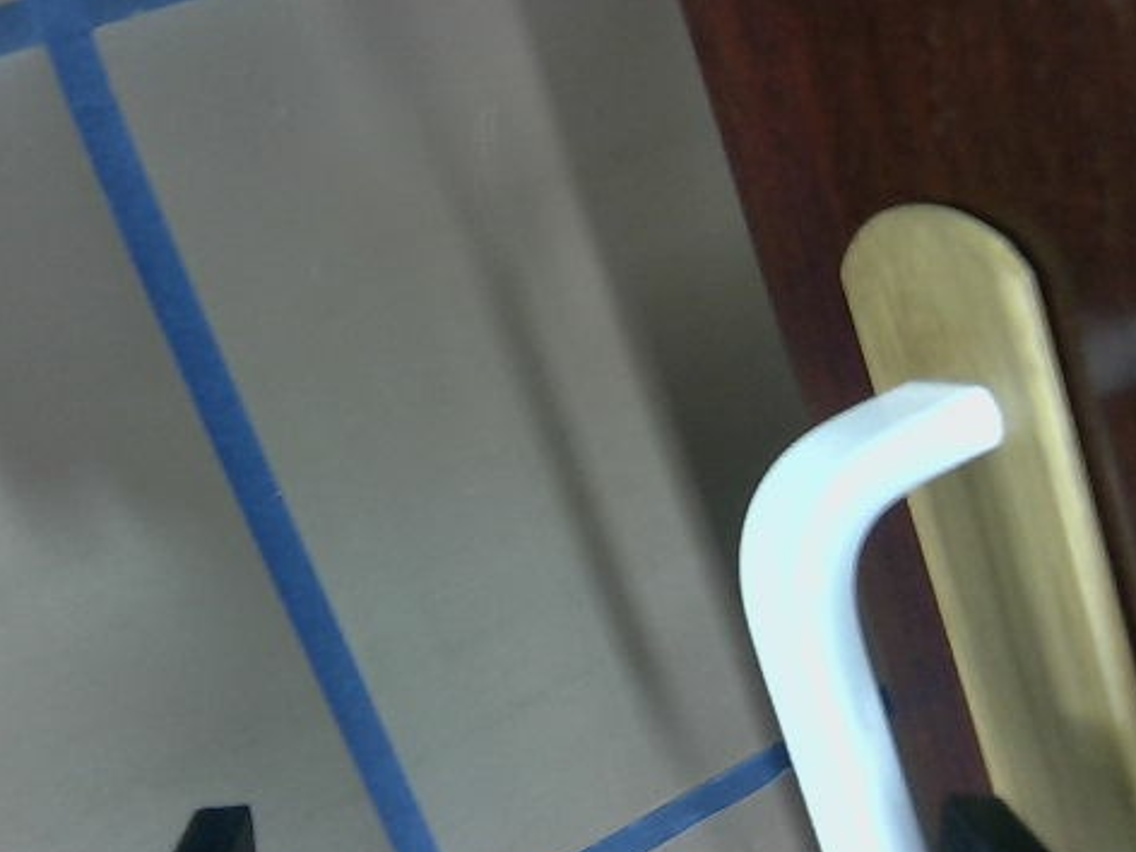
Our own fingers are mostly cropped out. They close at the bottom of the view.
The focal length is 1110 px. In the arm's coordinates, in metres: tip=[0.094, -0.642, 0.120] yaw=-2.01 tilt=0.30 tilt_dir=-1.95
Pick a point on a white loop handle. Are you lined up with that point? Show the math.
White loop handle: pixel (903, 439)
Going straight down, the gripper lands at: (406, 615)
Error right in the image ≈ 0.031 m
Error up in the image ≈ 0.057 m
Image right, in the arm's axes = (cos(yaw), sin(yaw)) = (cos(-2.01), sin(-2.01)) = (-0.425, -0.905)
Image up, in the arm's axes = (-sin(yaw), cos(yaw)) = (0.905, -0.425)
Move = error right × image right + error up × image up = 0.031 × (-0.425, -0.905) + 0.057 × (0.905, -0.425) = (0.038, -0.052) m
Target = tip + move = (0.094, -0.642) + (0.038, -0.052) = (0.132, -0.694) m
Length of the move = √(0.038² + (-0.052)²) = 0.064 m
Lined up (within 0.02 m)? 0.064 ≥ 0.02, so no
